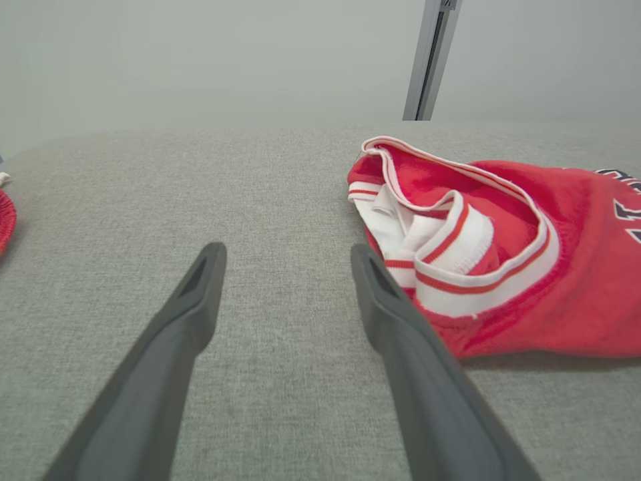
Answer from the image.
Need the farther of the point at (x=97, y=112) and the point at (x=328, y=155) from the camera.
(A) the point at (x=328, y=155) (B) the point at (x=97, y=112)

B

Range to the point at (x=152, y=230)?
(A) 23 centimetres (B) 38 centimetres

A

Can you tell if the point at (x=417, y=113) is closer to the camera than the point at (x=308, y=38)?
(A) Yes (B) No

B

